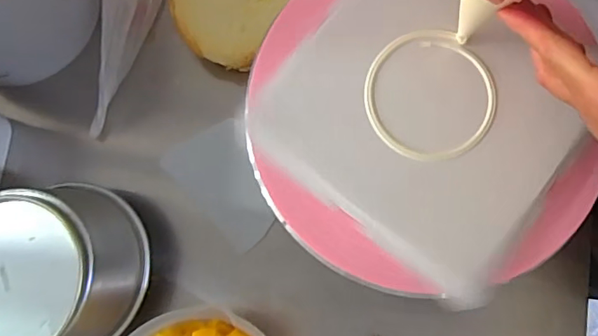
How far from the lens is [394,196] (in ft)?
1.254

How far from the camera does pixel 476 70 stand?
1.259ft

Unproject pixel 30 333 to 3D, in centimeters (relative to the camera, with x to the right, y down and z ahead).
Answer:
(-20.2, 12.5, 42.5)

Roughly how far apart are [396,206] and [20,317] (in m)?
0.304

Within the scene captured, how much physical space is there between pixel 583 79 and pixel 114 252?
427mm

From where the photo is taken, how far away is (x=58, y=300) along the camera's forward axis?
0.428 m

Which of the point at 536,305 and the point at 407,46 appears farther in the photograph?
the point at 536,305

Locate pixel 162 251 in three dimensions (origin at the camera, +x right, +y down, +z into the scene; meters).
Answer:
(-0.145, 0.090, 0.580)

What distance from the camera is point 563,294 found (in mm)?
485

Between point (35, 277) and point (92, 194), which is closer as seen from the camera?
point (35, 277)

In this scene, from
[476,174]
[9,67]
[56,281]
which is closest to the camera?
[476,174]

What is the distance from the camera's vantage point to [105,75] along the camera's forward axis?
22.37 inches

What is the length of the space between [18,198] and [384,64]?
32.2cm

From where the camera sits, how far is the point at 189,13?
0.526 metres

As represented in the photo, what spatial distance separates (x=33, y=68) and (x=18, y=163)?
10.2cm

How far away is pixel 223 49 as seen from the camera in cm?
52.2

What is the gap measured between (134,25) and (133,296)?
28.8 cm

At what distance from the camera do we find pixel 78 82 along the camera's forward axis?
649mm

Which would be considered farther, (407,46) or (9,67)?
(9,67)

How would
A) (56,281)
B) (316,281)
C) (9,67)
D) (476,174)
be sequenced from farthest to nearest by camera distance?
(9,67), (316,281), (56,281), (476,174)

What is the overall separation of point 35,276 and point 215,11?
28.7 cm

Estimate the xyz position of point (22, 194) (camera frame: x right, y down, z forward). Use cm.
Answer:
(-22.6, 2.1, 45.7)

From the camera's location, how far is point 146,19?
0.586m
